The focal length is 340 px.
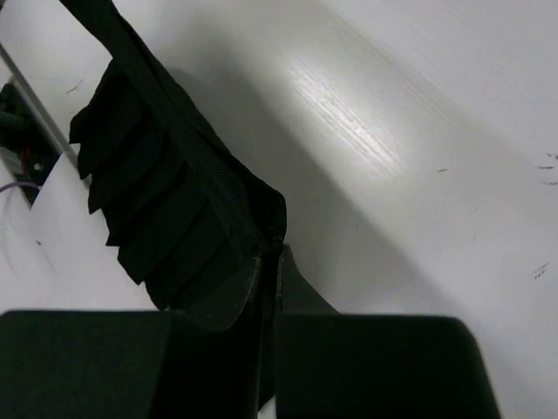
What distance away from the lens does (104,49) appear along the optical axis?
1.647 ft

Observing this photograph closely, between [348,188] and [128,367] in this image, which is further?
[348,188]

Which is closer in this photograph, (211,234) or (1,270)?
(211,234)

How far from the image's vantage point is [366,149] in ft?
1.139

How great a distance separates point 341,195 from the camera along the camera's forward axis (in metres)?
0.358

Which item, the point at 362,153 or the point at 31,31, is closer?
the point at 362,153

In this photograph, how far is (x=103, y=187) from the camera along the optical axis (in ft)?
1.589

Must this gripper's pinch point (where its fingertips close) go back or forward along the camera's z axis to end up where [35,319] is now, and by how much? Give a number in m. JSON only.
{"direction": "back", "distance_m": 0.115}

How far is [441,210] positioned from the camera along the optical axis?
31.9 cm

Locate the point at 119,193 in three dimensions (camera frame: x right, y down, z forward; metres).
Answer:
(-0.227, -0.019, 0.463)

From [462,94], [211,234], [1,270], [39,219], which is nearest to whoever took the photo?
[462,94]

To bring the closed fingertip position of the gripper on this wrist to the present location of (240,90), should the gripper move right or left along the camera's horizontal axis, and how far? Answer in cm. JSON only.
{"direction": "left", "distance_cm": 5.0}

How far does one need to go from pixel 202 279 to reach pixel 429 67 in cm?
33.6

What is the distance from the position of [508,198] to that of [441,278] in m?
0.092

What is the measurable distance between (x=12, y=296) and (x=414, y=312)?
0.661 m

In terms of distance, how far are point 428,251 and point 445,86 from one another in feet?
0.511

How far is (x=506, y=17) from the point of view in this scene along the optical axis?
0.298m

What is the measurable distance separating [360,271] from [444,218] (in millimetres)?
96

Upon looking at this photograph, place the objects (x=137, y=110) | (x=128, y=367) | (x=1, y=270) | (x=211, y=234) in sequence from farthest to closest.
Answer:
(x=1, y=270), (x=137, y=110), (x=211, y=234), (x=128, y=367)

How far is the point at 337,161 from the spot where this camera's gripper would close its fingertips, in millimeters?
228

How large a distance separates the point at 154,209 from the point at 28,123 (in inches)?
12.65

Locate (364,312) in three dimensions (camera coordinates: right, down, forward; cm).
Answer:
(8.0, 10.7, 34.9)

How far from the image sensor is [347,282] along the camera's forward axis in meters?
0.356

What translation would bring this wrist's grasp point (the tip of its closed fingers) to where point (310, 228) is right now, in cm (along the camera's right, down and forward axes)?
(3.2, 0.4, 22.2)

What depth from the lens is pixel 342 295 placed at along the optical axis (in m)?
0.358

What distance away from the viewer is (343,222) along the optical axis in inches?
14.05

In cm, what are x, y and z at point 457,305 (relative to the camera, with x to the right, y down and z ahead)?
(15.8, 9.1, 31.4)
